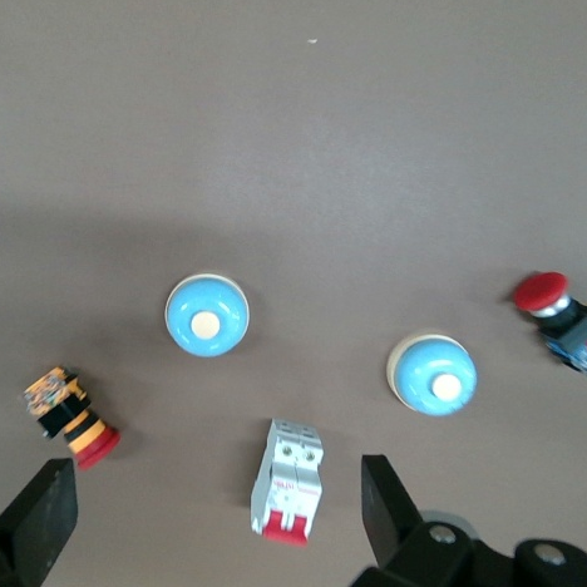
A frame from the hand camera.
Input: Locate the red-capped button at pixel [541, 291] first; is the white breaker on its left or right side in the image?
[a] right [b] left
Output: [b] left
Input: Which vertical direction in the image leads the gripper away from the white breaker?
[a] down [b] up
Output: [b] up
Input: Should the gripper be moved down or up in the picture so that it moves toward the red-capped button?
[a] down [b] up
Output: [b] up
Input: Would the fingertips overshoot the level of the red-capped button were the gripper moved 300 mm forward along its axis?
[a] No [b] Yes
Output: [b] Yes
